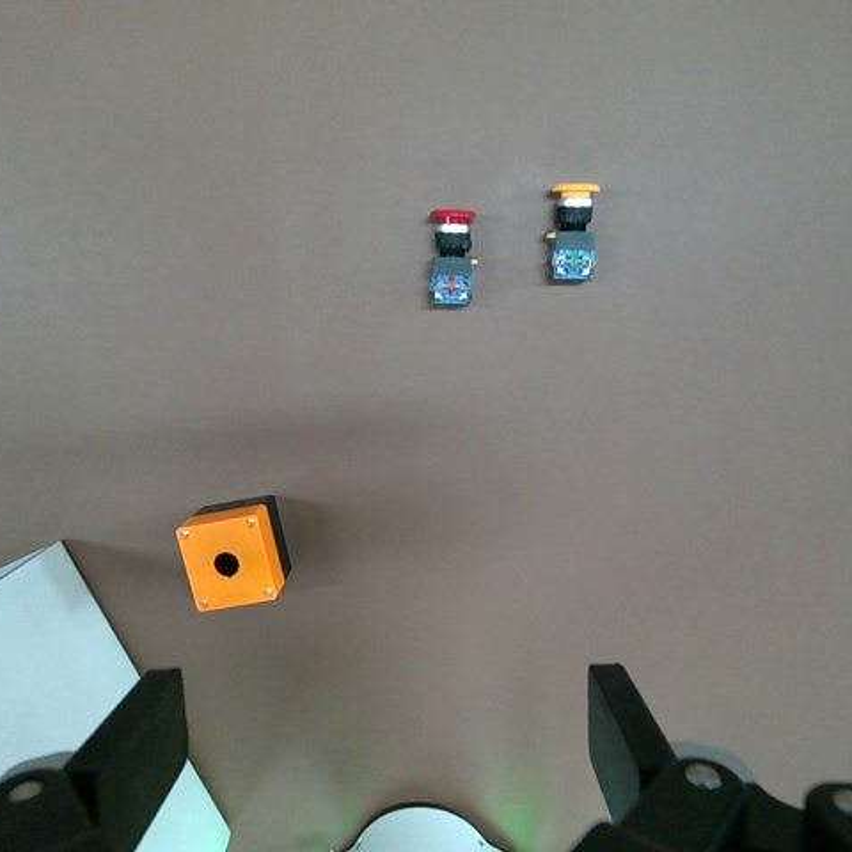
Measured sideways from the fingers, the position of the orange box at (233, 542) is fifteen centimetres to the left.
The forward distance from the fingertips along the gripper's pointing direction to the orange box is forty-one centimetres.
